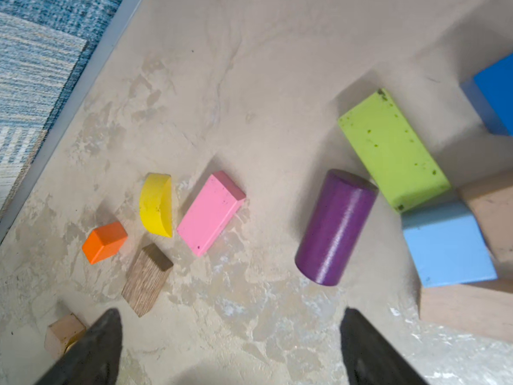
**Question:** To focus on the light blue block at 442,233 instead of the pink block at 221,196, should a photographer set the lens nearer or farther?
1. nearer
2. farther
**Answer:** 1

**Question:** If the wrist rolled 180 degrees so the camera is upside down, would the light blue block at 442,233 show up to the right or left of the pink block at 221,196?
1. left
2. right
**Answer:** 1

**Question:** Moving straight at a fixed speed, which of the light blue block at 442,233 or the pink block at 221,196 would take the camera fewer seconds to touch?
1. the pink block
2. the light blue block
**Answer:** 2

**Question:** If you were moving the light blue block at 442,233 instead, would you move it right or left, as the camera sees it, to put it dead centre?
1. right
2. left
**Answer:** 2

